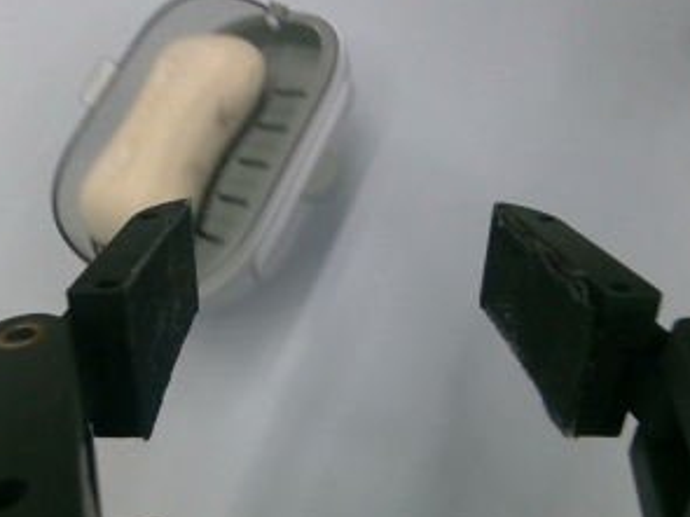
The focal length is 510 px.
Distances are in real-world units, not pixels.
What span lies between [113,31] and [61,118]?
56 mm

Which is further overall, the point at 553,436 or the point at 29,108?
the point at 29,108

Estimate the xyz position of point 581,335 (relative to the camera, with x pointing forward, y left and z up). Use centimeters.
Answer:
(8.0, -3.6, -1.2)

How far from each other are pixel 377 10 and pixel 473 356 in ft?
0.58

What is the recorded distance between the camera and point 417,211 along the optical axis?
23.6 cm

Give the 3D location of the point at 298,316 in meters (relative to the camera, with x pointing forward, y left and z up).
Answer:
(0.222, 0.021, -0.026)

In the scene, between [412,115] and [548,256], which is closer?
[548,256]

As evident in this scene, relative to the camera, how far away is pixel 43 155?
23.8 cm

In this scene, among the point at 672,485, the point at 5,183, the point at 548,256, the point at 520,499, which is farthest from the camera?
the point at 5,183

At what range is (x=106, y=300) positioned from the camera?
2.82 inches

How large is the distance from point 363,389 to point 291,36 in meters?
0.15

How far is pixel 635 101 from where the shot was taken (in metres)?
0.25

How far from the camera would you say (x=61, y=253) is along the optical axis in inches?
8.89

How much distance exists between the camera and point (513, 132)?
0.809 feet

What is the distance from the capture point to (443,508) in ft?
0.69

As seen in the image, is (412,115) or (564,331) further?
(412,115)

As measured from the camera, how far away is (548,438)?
0.22 metres

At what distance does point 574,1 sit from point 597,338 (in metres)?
0.25

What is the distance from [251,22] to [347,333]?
138mm

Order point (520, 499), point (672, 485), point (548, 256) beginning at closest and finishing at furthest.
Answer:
point (672, 485) < point (548, 256) < point (520, 499)

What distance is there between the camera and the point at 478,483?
21.2 centimetres

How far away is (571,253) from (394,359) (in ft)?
0.46

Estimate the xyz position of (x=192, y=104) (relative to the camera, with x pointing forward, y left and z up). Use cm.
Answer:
(17.9, 5.5, 5.6)
